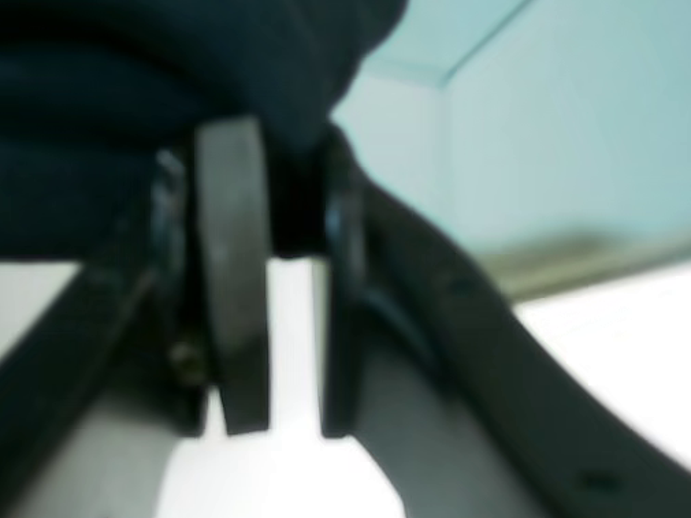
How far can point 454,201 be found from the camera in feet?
1.028

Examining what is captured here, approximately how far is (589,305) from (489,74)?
0.364ft

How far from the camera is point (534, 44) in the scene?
27.0 centimetres

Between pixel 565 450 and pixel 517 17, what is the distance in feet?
0.814

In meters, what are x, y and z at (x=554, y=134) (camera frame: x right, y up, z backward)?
(0.069, 0.042, -0.255)

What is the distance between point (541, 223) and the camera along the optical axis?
25.6 cm

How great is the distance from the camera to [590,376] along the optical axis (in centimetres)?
32.6

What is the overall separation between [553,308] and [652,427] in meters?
0.065

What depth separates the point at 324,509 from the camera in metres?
0.274

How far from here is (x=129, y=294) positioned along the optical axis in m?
0.080

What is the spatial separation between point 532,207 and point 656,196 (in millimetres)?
56

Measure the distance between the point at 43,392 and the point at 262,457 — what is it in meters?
0.211

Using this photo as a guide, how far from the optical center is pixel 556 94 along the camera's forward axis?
255mm

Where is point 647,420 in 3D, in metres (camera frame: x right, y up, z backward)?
(0.127, -0.068, -0.332)

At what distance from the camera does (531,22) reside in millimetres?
273

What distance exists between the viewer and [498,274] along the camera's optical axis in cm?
27.6

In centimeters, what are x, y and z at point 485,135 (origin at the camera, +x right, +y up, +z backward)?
(5.4, 4.8, -29.7)
